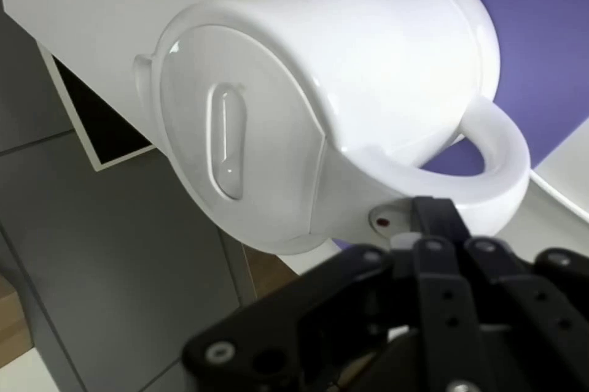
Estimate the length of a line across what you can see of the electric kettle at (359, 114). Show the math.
Actual size: about 21.1 cm
Opposite edges: (164, 152), (495, 89)
Size in the image = sqrt((495 - 164)^2 + (152 - 89)^2) = 337 px
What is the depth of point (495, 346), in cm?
9.1
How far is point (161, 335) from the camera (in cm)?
158.2
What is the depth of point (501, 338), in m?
0.094
